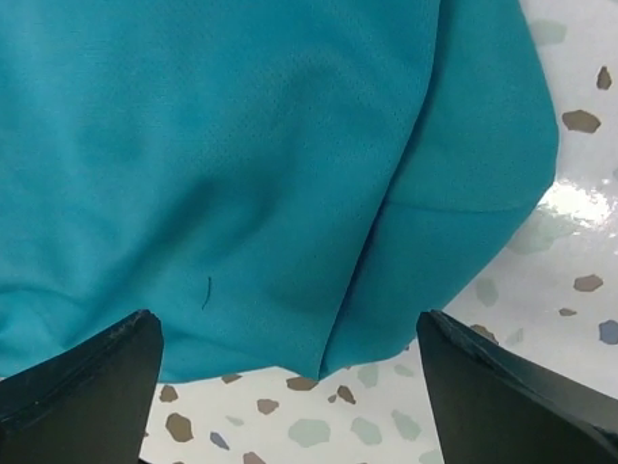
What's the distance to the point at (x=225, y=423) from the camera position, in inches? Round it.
10 inches
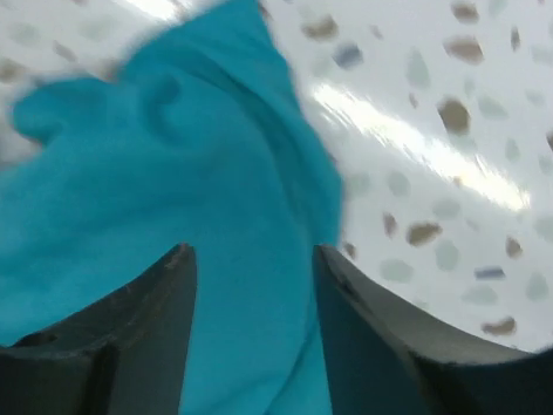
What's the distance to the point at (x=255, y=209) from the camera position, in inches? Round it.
11 inches
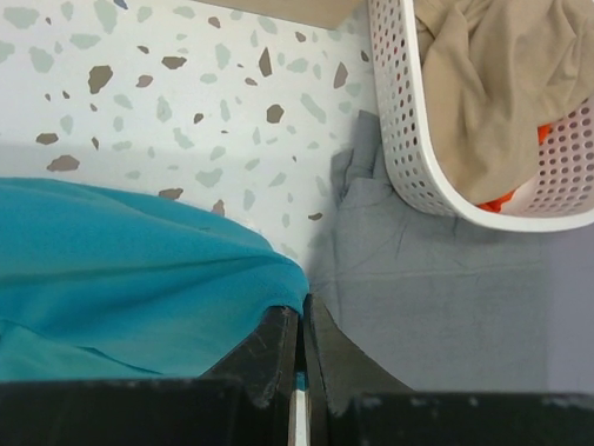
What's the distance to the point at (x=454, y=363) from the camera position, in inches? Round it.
17 inches
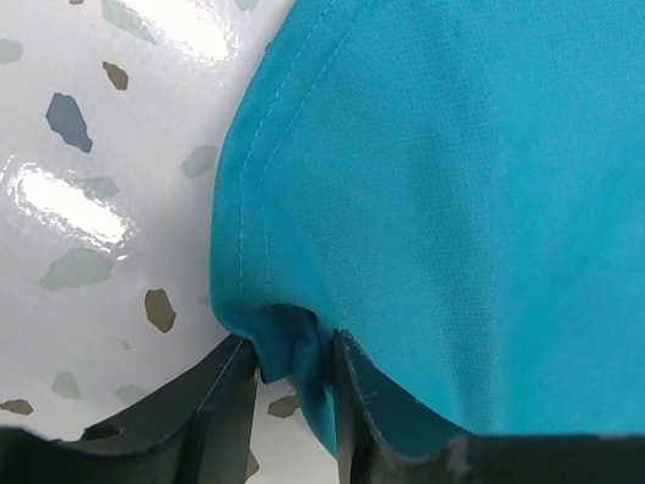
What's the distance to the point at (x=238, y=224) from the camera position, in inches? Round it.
5 inches
